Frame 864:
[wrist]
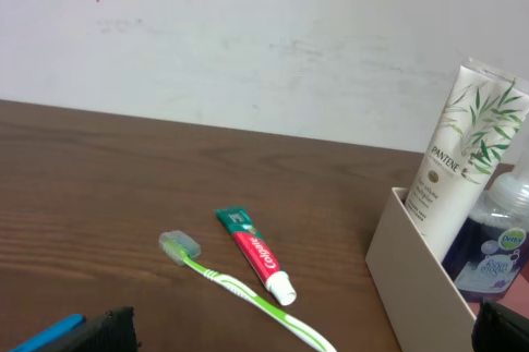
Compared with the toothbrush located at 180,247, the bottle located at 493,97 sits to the right in the photo.
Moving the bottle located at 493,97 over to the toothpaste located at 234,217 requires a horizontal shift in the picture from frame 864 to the left.
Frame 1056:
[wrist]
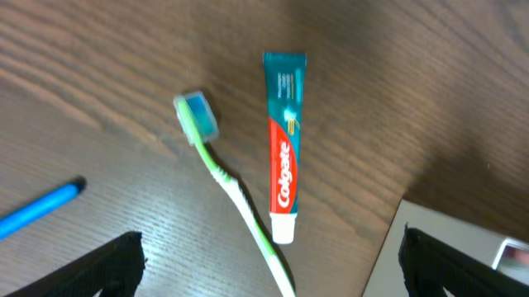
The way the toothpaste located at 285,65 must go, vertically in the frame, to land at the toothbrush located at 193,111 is down.
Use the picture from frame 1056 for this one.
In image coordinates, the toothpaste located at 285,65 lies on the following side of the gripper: right.
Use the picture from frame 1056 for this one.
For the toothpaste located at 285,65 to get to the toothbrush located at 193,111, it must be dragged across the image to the left.
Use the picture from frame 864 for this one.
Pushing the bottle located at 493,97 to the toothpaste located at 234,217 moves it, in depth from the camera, farther
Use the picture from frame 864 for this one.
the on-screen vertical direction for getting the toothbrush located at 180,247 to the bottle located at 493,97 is up
